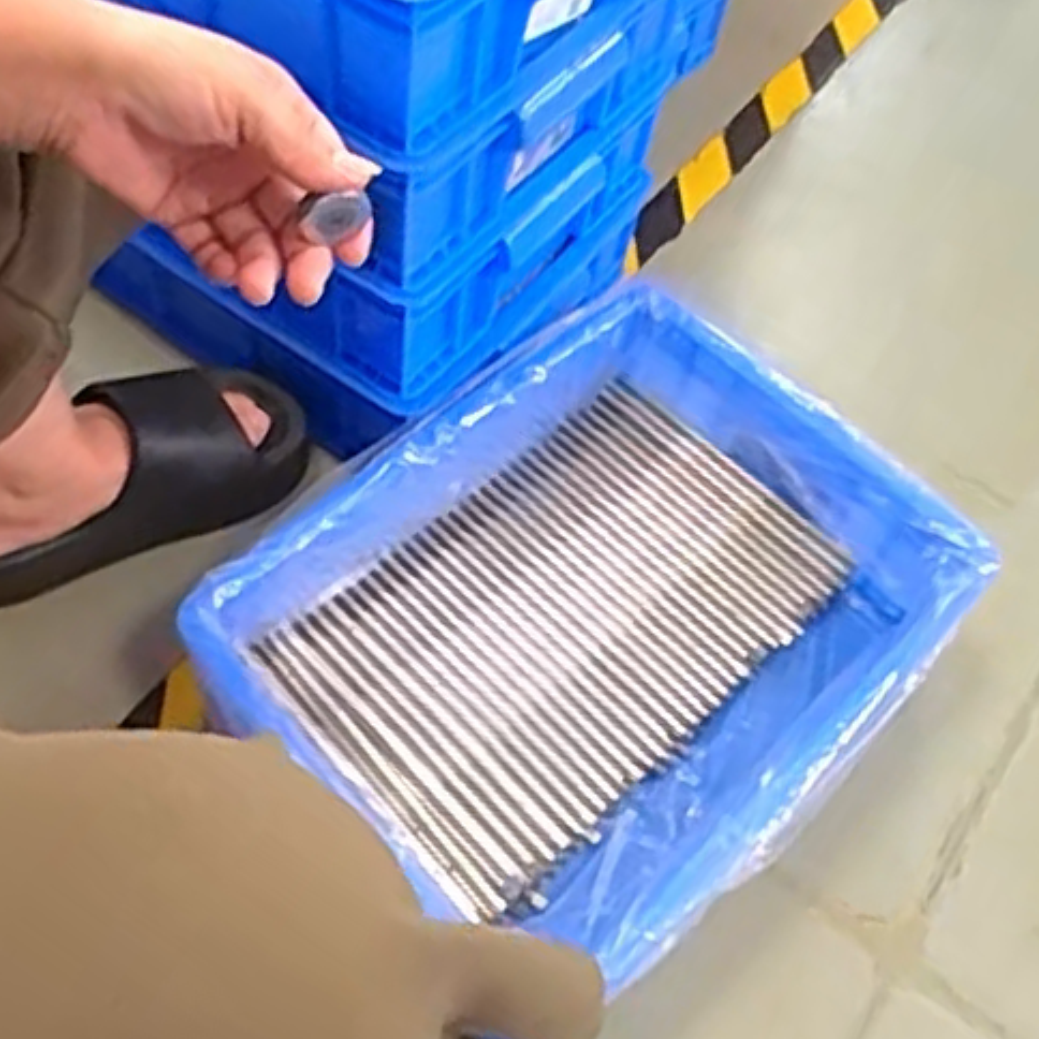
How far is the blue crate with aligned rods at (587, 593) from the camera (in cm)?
78.1
